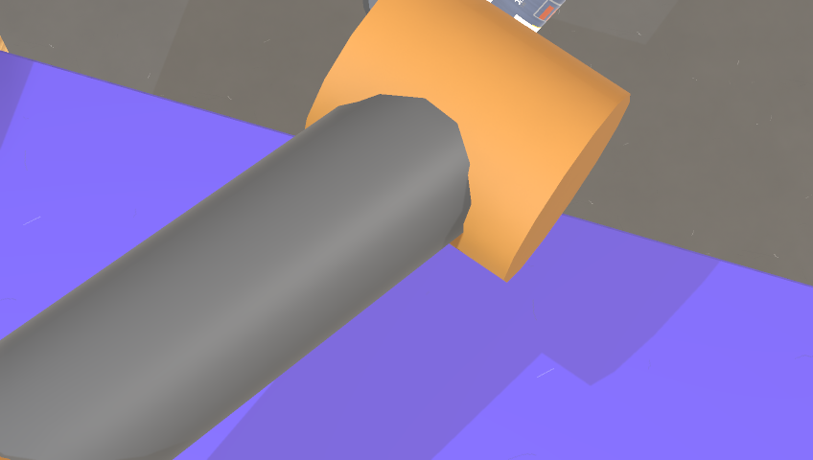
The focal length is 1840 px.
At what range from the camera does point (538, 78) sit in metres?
0.81

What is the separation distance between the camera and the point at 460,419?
4.265 ft

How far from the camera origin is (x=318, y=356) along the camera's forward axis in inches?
51.60

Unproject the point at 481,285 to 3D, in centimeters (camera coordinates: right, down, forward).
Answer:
(5.4, 4.0, 132.8)

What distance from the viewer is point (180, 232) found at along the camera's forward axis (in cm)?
75.3

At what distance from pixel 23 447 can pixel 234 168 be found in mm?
680

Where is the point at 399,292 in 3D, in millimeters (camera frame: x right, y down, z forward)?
(-5, 45, 1325)

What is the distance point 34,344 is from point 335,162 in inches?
5.97

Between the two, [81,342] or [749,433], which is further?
[749,433]

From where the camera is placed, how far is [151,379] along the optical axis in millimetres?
712

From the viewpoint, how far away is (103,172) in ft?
4.42

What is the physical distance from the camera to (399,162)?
31.02 inches

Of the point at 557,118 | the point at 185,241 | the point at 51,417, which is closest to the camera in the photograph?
the point at 51,417

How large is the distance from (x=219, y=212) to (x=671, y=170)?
50.79 inches

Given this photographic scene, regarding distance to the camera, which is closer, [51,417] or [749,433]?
[51,417]

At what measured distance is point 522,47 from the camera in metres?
0.82

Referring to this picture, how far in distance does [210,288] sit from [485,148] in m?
0.15

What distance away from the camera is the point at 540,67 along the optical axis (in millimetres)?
818

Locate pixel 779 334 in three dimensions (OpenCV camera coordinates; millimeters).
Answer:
(268, 75, 1322)

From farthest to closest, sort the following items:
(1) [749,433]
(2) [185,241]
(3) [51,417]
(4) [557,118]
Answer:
(1) [749,433] > (4) [557,118] > (2) [185,241] > (3) [51,417]

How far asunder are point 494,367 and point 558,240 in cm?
10.6

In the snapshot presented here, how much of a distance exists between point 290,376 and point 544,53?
0.53 m
